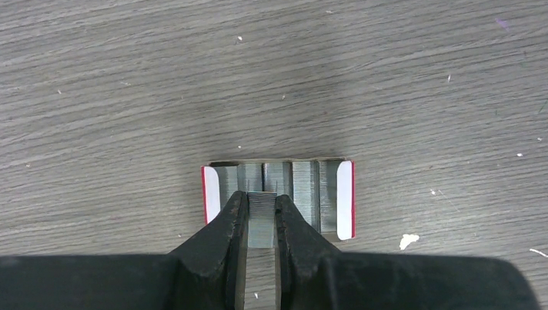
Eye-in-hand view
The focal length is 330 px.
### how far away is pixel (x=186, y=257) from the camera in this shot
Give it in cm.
8 cm from the camera.

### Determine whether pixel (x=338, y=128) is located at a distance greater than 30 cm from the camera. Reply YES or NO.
NO.

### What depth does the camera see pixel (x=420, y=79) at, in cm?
Around 16 cm.

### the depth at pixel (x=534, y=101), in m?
About 0.16 m.

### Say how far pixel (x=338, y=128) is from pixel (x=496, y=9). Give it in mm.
About 92 mm.

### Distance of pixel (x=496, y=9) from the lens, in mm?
It's 159 mm away.

